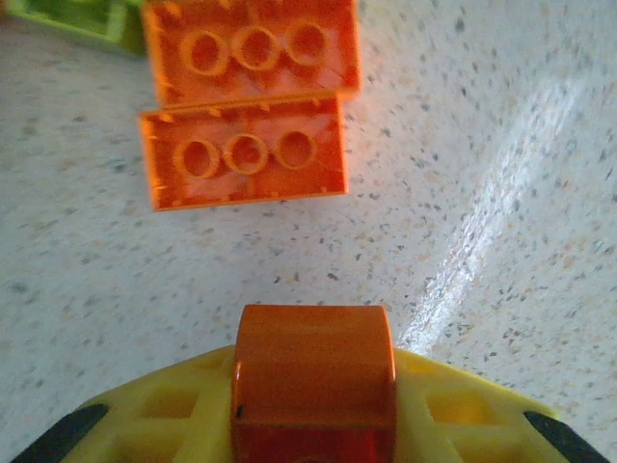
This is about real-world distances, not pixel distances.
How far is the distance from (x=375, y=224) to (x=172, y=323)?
9.1cm

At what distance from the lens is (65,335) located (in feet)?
0.496

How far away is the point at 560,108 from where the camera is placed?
14.1 centimetres

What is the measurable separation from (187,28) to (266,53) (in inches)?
0.99

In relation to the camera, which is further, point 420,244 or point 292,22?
point 420,244

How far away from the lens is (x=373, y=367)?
0.071 meters

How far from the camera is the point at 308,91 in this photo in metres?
0.115

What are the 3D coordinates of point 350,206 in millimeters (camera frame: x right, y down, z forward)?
(16, -9, 145)

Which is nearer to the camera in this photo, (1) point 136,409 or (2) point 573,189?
(1) point 136,409

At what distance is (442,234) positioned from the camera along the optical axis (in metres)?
0.147

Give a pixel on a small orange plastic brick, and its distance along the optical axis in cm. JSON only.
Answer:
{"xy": [313, 370], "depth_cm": 7.2}

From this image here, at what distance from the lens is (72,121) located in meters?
0.138

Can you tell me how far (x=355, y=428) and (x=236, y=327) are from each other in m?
0.090

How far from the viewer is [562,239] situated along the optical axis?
0.149 m

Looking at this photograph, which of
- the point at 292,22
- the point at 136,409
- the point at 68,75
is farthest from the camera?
the point at 68,75

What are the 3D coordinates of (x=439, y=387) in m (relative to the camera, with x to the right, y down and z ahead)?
(0.025, 0.029, 0.070)

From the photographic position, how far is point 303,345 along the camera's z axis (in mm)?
75

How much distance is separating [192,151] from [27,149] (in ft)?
0.233
